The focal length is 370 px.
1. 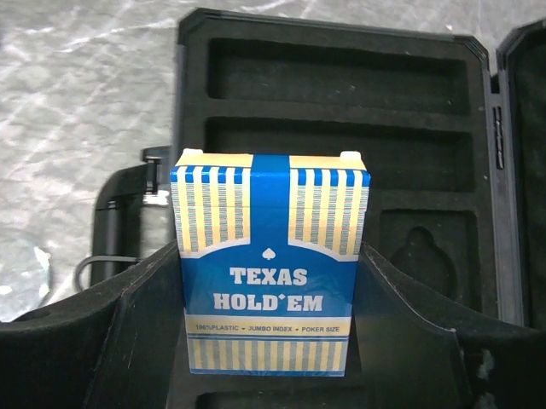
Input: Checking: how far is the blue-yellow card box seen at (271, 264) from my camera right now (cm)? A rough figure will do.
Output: 13
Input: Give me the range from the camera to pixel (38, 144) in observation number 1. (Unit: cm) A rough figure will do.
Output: 26
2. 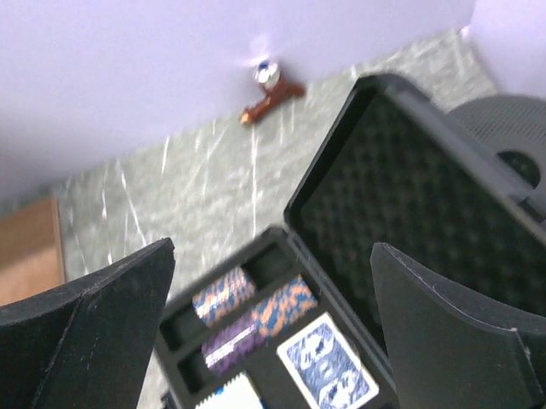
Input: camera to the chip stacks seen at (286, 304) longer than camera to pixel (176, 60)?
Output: Nope
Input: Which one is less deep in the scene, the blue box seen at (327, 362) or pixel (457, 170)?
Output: pixel (457, 170)
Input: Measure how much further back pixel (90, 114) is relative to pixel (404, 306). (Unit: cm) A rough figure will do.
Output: 42
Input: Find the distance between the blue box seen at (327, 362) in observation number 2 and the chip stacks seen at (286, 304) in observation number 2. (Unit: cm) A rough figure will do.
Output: 7
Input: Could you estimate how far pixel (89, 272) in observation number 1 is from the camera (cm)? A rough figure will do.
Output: 25
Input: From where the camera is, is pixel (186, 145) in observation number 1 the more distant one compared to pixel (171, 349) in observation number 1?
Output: Yep
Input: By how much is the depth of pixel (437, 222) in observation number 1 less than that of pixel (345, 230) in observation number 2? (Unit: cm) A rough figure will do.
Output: 16
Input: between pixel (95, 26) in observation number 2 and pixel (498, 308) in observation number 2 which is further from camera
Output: pixel (95, 26) in observation number 2
